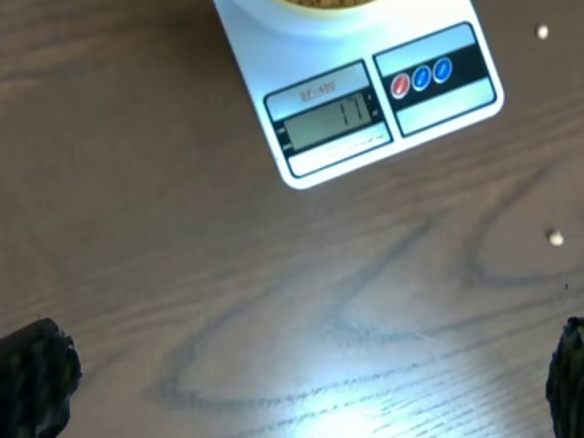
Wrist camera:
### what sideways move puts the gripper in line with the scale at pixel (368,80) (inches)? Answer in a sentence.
Compared with the fingertips, the scale at pixel (368,80) sits off to the side by 1.2 in right.

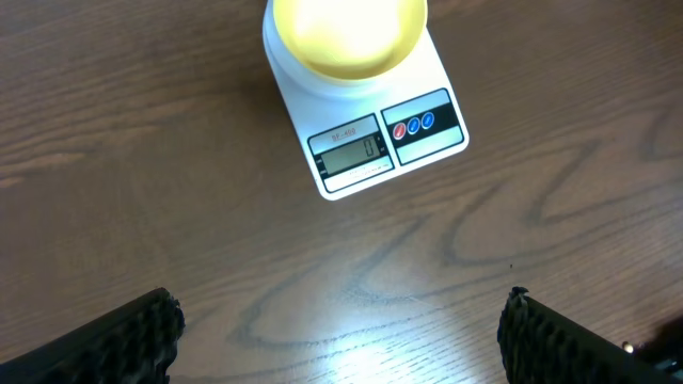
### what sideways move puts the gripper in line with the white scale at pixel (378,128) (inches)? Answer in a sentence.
Compared with the fingertips, the white scale at pixel (378,128) sits off to the side by 1.2 in right.

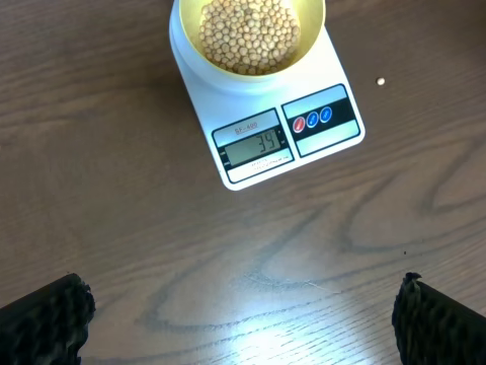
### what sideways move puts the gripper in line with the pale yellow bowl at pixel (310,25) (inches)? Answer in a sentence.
Compared with the fingertips, the pale yellow bowl at pixel (310,25) sits off to the side by 2.2 in right.

